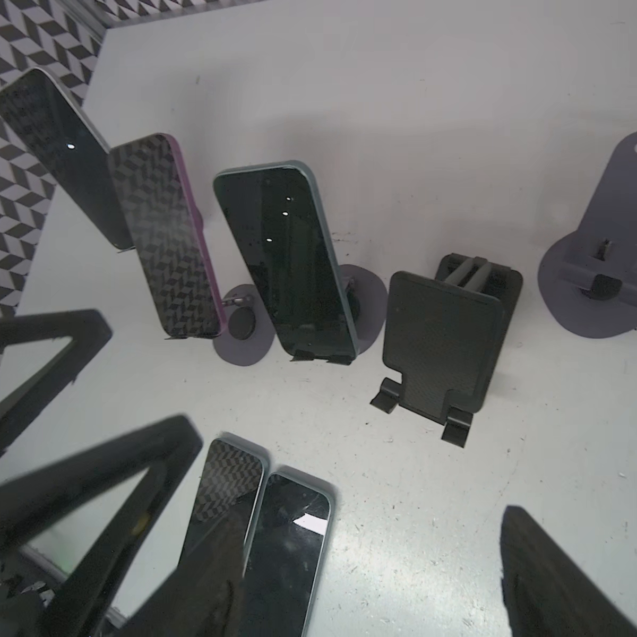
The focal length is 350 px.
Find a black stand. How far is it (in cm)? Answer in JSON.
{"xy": [448, 317], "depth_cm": 20.4}
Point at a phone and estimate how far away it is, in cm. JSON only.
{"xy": [268, 197], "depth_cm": 21.6}
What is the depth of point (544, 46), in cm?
32.2
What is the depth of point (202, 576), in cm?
6.9
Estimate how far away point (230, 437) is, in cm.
36.2
